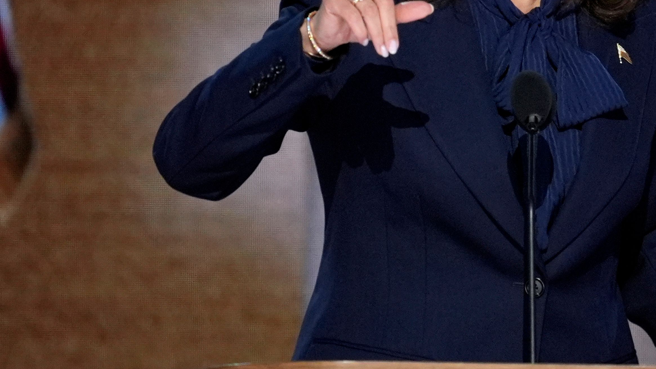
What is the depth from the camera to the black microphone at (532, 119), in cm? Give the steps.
Opposite edges: (532, 70), (532, 363)
True size across the view ≈ 25.0 cm
Size in the image = 363 - 70 = 293 px
Focal length ≈ 14190 px
Depth = focal length * true size / size in the image = 14190 * 25.0 / 293 = 1210.8 cm
